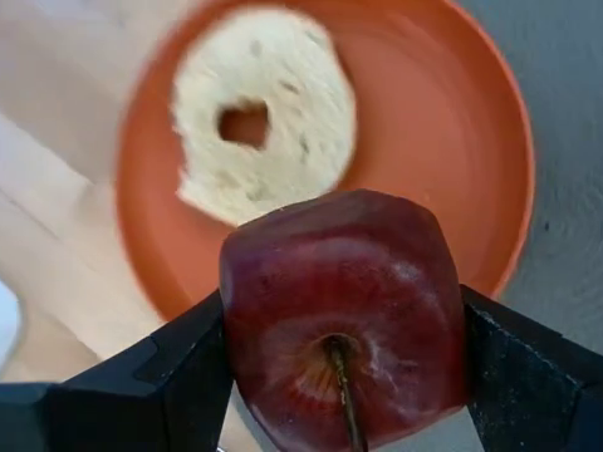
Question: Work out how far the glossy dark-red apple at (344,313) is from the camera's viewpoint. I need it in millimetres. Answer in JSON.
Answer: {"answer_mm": 83}

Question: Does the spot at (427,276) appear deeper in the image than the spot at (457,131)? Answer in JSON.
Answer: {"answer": false}

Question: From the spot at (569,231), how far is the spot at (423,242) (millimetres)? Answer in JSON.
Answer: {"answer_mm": 134}

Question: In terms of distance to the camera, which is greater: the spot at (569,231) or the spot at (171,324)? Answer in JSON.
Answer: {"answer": "spot at (569,231)"}

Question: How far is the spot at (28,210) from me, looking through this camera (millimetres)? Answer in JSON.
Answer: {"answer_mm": 276}

